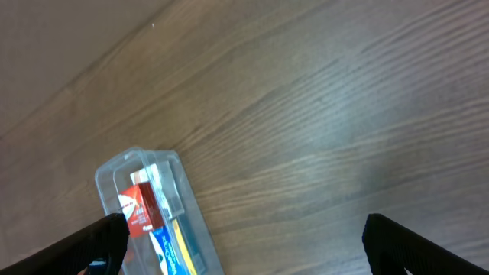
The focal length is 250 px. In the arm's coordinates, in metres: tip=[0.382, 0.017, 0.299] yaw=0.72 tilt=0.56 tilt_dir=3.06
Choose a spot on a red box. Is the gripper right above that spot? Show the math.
Red box: pixel (136, 198)
Going straight down, the gripper lands at: (325, 152)
Error right in the picture ≈ -0.317 m
Error up in the picture ≈ -0.089 m
Picture right, in the arm's axes = (cos(yaw), sin(yaw)) = (cos(0.72), sin(0.72)) = (0.752, 0.659)
Picture up, in the arm's axes = (-sin(yaw), cos(yaw)) = (-0.659, 0.752)
Move = error right × picture right + error up × picture up = -0.317 × (0.752, 0.659) + (-0.089) × (-0.659, 0.752) = (-0.180, -0.276) m
Goal = tip + move = (0.382, 0.017) + (-0.180, -0.276) = (0.202, -0.259) m
Length of the move = √((-0.180)² + (-0.276)²) = 0.330 m
Lined up (within 0.02 m)? 0.330 ≥ 0.02, so no
